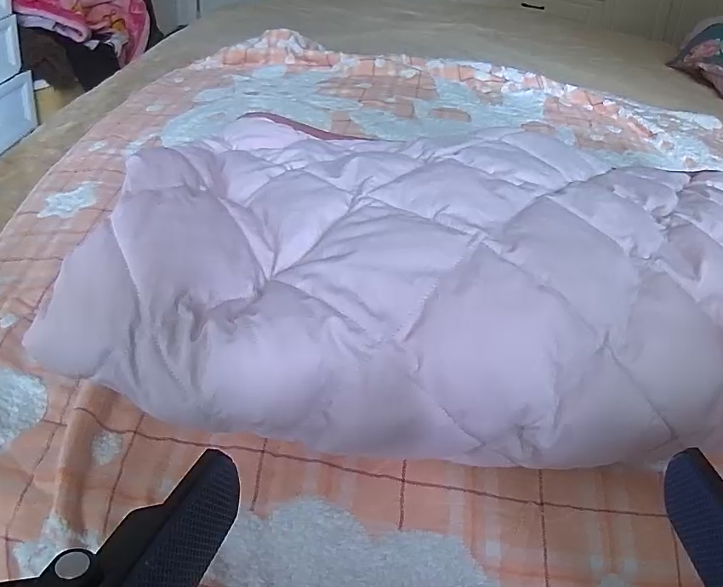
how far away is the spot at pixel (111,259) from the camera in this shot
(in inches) 8.4 inches
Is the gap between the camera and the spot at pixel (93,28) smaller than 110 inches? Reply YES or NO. YES
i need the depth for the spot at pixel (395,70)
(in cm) 80.0 centimetres
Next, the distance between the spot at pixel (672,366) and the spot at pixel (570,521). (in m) 0.100 metres
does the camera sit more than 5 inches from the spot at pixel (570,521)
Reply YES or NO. YES
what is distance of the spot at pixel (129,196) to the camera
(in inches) 9.4 inches
